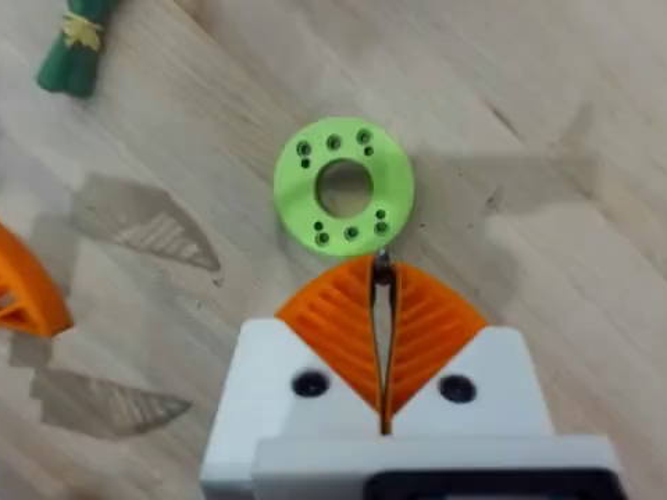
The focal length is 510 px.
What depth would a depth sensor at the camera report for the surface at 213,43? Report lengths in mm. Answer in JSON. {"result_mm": 329}
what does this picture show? a white and orange gripper over a light wooden surface, with a bright green ring just past its fingertips and a dark green tied bundle in the top left corner.
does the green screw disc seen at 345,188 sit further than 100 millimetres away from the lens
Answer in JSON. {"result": true}
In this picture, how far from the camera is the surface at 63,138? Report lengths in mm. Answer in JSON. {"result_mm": 347}
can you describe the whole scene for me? a white gripper with orange ribbed fingers reaches in from the bottom, its closed tips right by a lime green ring with small holes in it. the surface is pale wood with a few shadows across it. there's a dark green bundle with a yellowish tie at the top left, and part of another orange piece at the left edge.
